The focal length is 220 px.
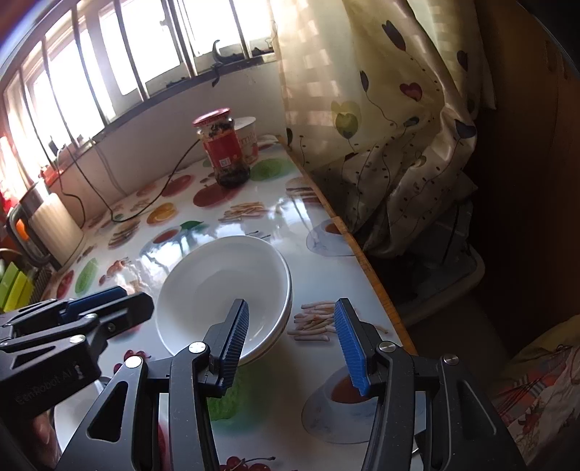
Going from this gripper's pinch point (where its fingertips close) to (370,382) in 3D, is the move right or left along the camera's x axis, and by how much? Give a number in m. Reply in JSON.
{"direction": "right", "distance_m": 0.027}

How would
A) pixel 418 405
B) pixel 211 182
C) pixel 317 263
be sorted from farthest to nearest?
1. pixel 211 182
2. pixel 317 263
3. pixel 418 405

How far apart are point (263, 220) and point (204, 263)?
0.411ft

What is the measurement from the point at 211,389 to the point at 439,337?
0.631m

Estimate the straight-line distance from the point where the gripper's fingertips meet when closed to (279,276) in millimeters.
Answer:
31

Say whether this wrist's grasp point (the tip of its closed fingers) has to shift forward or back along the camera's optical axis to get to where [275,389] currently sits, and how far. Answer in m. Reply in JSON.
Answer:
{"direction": "forward", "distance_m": 0.020}

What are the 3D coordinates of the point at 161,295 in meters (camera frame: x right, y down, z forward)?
(-0.106, 0.041, 0.159)

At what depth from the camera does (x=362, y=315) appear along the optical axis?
0.573 ft

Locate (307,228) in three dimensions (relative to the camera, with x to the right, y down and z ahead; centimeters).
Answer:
(2.2, -2.1, 26.1)

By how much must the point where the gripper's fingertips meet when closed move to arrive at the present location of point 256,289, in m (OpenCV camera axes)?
(-0.027, -0.003, 0.040)

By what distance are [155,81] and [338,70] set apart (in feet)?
1.566

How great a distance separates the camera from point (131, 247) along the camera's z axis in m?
0.329

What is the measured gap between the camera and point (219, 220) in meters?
0.317

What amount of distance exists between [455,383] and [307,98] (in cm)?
46.8

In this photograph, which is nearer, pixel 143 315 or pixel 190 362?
pixel 190 362

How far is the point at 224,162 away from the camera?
34.1 centimetres

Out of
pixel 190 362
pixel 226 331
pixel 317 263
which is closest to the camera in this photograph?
pixel 190 362

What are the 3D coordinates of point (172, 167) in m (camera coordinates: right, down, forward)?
(-0.326, -0.217, 0.529)

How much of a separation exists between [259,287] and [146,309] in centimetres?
8.6

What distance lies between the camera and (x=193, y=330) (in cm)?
15.4

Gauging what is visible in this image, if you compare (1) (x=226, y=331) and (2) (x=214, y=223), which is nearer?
(1) (x=226, y=331)

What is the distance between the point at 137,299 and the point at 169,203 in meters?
0.349

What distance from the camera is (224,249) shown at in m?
0.185

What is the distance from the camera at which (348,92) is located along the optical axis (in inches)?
12.07

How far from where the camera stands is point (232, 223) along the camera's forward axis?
0.303 m

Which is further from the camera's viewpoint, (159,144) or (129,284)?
(159,144)

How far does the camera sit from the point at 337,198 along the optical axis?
0.474 m
